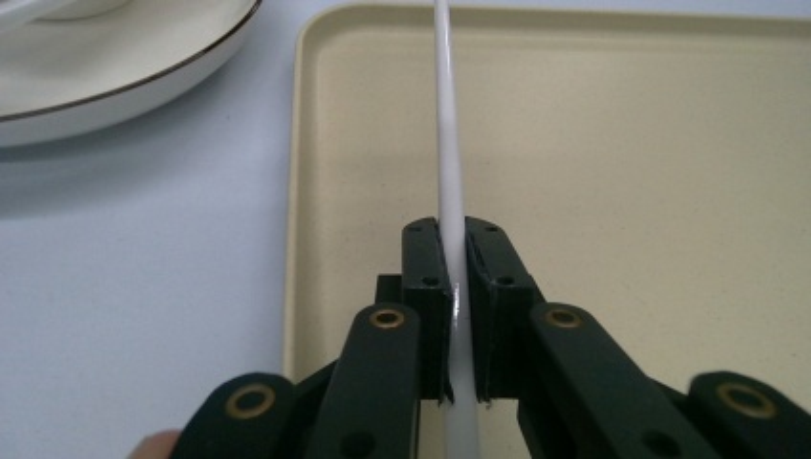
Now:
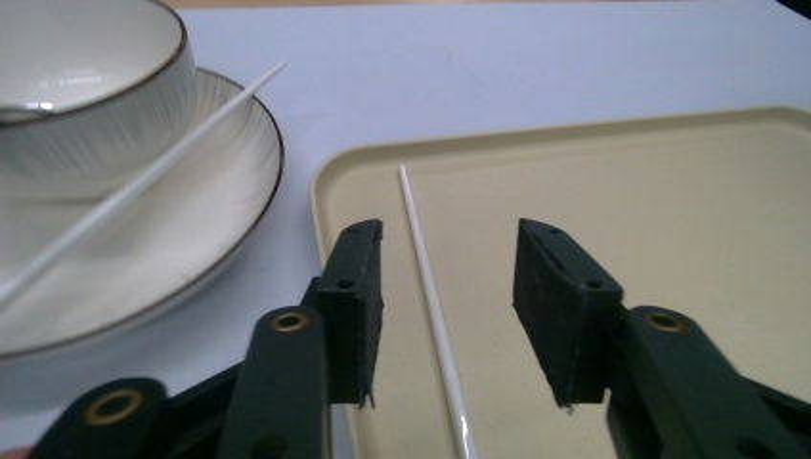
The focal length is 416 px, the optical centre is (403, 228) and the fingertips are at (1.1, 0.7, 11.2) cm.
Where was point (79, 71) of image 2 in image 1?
out of view
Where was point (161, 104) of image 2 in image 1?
out of view
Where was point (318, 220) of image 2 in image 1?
[300, 82]
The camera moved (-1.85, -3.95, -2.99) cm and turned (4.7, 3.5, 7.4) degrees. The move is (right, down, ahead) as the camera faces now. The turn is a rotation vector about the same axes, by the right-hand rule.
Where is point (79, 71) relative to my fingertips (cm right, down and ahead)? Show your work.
Same point in image 1: out of view, so can't triangulate
Depth ≈ 20.8 cm
Right of the camera ≈ -16.4 cm
Down from the camera ≈ -8.0 cm
From the fingertips = (right, down, depth) − fingertips = (-16.4, -8.0, 20.8) − (1.1, 0.7, 11.2) = (-17.5, -8.7, 9.6) cm
Between the fingers? no
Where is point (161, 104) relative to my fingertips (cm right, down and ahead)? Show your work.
Same point in image 1: out of view, so can't triangulate
Depth ≈ 16.8 cm
Right of the camera ≈ -9.9 cm
Down from the camera ≈ -5.1 cm
From the fingertips = (right, down, depth) − fingertips = (-9.9, -5.1, 16.8) − (1.1, 0.7, 11.2) = (-11.0, -5.8, 5.6) cm
Between the fingers? no
